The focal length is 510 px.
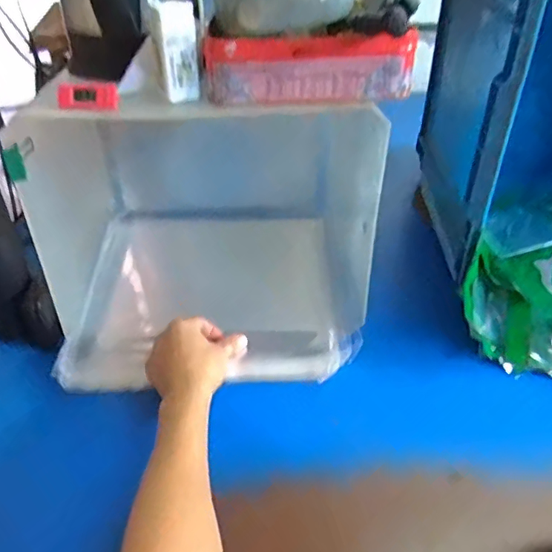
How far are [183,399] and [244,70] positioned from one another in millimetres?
302

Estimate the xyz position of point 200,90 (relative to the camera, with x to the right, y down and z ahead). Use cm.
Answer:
(-7.3, -17.9, 49.6)

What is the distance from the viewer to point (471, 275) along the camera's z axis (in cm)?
62.2

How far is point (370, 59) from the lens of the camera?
1.517 ft

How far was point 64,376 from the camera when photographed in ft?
1.84

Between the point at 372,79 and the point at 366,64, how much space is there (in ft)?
0.06

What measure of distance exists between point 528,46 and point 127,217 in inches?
24.06

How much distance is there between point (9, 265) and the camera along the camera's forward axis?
570 millimetres

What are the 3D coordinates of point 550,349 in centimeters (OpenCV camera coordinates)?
(31.1, 8.4, 58.2)

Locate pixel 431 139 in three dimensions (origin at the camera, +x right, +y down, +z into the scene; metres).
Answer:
(0.262, -0.231, 0.867)

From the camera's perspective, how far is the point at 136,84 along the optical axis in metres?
0.50

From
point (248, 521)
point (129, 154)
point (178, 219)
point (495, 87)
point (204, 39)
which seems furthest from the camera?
point (178, 219)

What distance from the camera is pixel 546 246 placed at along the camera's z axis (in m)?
0.63

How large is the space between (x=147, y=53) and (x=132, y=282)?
0.50 meters

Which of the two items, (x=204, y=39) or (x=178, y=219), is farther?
(x=178, y=219)

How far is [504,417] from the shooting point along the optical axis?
0.60 m

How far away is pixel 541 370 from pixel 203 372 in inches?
14.77

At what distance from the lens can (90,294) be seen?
2.184 ft

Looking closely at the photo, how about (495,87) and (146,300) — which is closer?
(495,87)

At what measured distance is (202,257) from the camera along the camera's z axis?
2.979 feet

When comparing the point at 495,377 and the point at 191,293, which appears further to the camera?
the point at 191,293

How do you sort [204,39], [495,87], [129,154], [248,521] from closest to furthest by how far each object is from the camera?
[248,521] → [204,39] → [495,87] → [129,154]

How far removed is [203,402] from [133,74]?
32.2 cm
